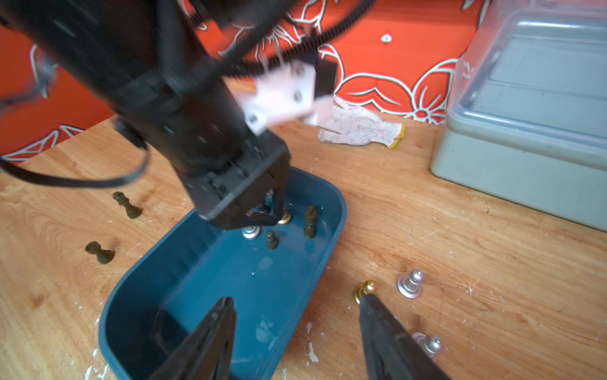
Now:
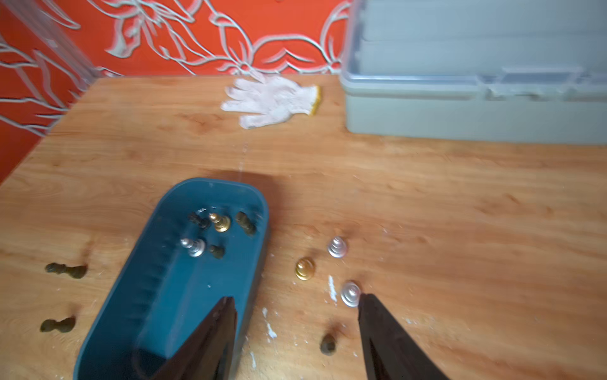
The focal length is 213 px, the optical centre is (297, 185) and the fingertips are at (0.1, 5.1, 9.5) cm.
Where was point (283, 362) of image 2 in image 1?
out of view
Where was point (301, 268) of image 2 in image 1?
[360, 294]
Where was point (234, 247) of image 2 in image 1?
[289, 244]
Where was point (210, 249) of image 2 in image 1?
[266, 236]
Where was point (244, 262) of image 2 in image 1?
[297, 262]
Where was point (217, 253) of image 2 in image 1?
[271, 243]
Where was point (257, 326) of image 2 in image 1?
[297, 340]
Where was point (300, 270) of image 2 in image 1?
[358, 295]
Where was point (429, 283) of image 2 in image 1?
[534, 379]
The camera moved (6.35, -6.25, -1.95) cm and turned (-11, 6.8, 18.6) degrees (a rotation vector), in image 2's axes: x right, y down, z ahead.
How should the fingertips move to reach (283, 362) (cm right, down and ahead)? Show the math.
In image 1: out of view, so can't triangulate
Estimated depth ≈ 24.6 cm
Right of the camera ≈ -1.6 cm
Down from the camera ≈ 19.2 cm
From the fingertips = (right, down, depth) - fingertips = (-1.6, 19.2, 24.6) - (0.1, 5.1, 9.5) = (-1.7, 14.1, 15.1) cm
Is that point where the fingertips would close? no
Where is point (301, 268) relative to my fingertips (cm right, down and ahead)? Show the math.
In image 1: (360, 294)
Lens distortion: small
Corrected for the turn = (360, 294) rotated by (11, -6.8, -18.6) degrees = (353, 226)
Disparity in x = 353 - 301 = 52 px
Pixels from centre = 353 - 297 = 56 px
Depth = (focal length · move right - pixels from centre · move ahead) / disparity = (213 · 6.35 - 56 · (-1.95)) / 52 = (1352.55 - (-109.2)) / 52 = 1461.75 / 52 = 28.1 cm
Right of the camera ≈ 0.6 cm
Down from the camera ≈ 10.3 cm
From the fingertips = (right, down, depth) - fingertips = (0.6, 10.3, 28.1) - (0.1, 5.1, 9.5) = (0.5, 5.2, 18.6) cm
Is that point where the fingertips would close? no
